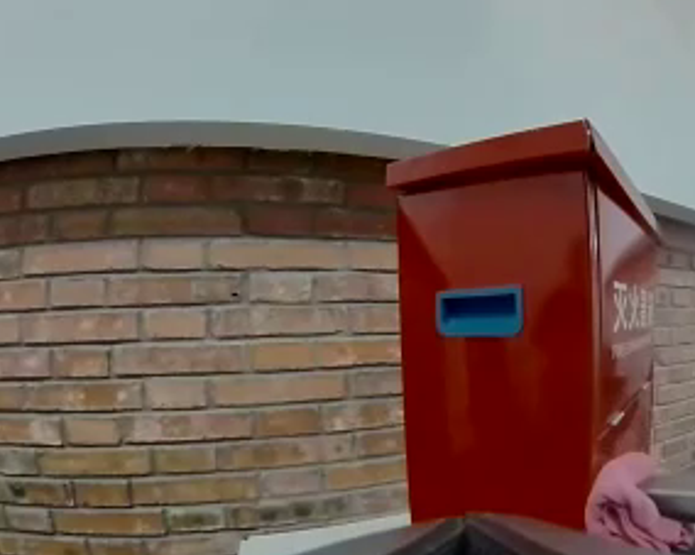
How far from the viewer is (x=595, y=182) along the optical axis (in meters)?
0.221

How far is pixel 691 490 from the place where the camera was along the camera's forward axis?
0.138 metres

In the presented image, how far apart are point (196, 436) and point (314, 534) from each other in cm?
27.5

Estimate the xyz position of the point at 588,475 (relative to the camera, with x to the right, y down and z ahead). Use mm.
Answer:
(156, 133, 188)

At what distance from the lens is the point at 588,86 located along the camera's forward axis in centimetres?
64.5

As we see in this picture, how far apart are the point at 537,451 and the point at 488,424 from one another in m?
0.045

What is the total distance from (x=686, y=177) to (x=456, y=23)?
2.227ft

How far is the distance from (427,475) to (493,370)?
0.130 metres

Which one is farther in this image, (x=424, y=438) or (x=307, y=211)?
(x=307, y=211)

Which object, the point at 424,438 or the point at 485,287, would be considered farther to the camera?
the point at 424,438

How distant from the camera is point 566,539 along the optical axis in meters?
0.068

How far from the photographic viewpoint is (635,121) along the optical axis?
0.660 m

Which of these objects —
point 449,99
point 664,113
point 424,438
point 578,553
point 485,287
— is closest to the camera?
point 578,553

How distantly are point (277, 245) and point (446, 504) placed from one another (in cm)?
51.1

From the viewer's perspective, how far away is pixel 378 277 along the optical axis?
2.270ft

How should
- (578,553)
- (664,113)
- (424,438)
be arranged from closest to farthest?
(578,553) < (424,438) < (664,113)

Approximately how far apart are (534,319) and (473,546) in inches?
7.22

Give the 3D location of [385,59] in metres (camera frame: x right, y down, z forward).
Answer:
(0.046, -0.360, 0.584)

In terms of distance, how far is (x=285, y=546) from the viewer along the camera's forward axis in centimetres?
56.9

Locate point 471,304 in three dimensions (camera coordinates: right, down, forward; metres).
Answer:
(0.095, 0.020, 0.275)

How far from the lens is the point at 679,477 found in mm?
156

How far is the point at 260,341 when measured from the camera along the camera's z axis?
25.77 inches

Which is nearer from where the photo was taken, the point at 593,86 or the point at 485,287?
the point at 485,287
